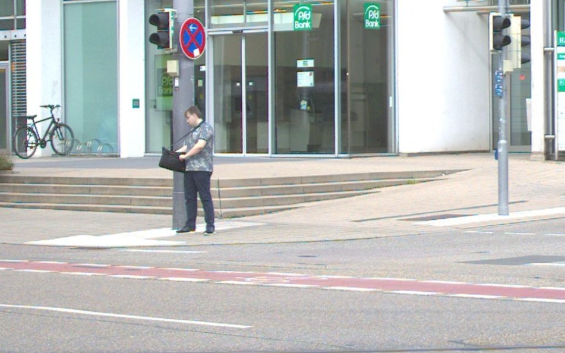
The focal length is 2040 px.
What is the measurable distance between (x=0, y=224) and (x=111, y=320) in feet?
53.2

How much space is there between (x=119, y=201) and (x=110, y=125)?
522 inches

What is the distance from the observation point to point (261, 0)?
43.6m

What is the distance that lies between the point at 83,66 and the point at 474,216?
17542mm

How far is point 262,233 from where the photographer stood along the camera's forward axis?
29.2m

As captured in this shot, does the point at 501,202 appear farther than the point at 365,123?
No

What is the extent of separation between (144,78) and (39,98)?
13.7ft

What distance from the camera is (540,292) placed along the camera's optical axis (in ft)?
58.6

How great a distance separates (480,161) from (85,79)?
1112 centimetres

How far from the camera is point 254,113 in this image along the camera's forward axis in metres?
47.5

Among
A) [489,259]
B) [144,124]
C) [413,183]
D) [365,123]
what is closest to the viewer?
[489,259]

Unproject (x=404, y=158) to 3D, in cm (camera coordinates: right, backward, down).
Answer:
(249, -4149, -35)

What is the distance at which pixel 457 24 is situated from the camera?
142 feet

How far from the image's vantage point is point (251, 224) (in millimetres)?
30401

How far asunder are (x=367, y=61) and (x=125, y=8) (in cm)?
744

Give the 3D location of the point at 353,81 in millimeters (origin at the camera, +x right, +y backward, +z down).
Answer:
(1448, -41395, -1924)

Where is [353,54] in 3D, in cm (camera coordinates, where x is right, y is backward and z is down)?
(145, -4142, -246)

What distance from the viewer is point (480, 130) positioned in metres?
43.7

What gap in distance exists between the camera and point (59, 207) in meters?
34.3

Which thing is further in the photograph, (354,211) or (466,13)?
(466,13)

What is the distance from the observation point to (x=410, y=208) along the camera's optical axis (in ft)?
108

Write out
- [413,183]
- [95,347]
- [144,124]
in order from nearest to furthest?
1. [95,347]
2. [413,183]
3. [144,124]
